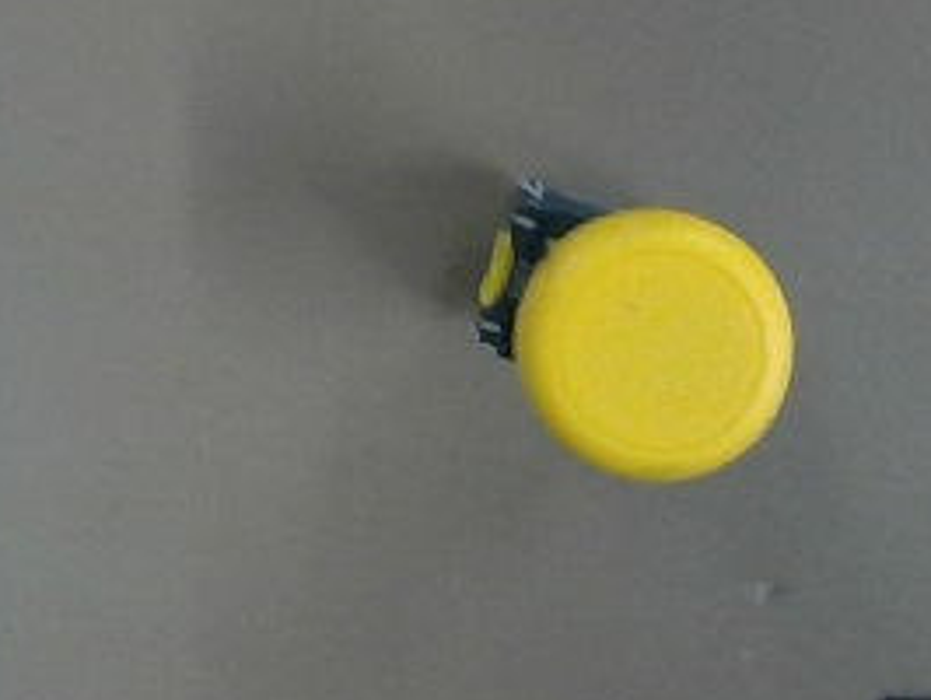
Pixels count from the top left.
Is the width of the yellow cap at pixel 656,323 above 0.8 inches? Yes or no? yes
